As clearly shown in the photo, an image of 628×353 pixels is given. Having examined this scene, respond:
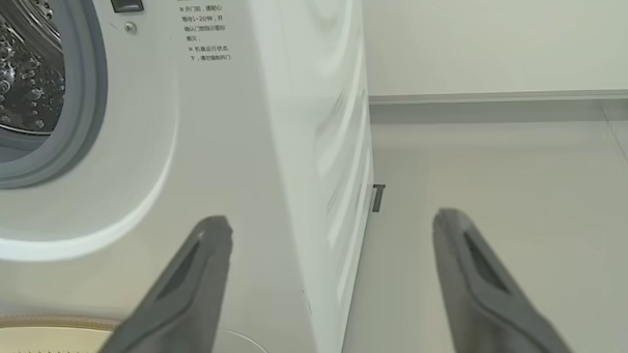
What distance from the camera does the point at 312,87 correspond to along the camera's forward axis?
0.456m

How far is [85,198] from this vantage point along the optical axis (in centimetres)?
48.4

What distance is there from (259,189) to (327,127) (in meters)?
0.138

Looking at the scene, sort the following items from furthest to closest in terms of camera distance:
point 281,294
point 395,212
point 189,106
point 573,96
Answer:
point 573,96 > point 395,212 > point 281,294 > point 189,106

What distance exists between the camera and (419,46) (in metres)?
0.963

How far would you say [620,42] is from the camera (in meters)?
0.906

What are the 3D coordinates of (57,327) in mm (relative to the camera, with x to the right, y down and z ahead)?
(-278, 165, 570)

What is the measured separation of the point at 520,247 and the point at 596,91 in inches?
16.53

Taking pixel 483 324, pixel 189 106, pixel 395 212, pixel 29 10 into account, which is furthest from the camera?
pixel 395 212

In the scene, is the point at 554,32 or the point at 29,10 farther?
the point at 554,32

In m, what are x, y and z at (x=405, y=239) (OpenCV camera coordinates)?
(0.143, 0.099, 0.798)

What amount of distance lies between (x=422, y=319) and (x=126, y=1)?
0.516m

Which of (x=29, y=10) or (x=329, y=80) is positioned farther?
(x=29, y=10)

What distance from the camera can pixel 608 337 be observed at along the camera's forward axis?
2.006 feet

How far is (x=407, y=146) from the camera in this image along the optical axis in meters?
1.012

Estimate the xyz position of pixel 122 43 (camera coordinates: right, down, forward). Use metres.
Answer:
(-0.139, -0.096, 0.375)

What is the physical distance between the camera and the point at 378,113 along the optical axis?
114.1 cm

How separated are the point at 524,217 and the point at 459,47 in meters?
0.350

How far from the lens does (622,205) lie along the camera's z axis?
79.5 centimetres

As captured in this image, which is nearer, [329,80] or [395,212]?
[329,80]

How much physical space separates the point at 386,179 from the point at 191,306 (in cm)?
86.1

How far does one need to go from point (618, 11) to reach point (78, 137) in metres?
0.894

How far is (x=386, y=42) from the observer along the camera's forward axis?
0.970 m
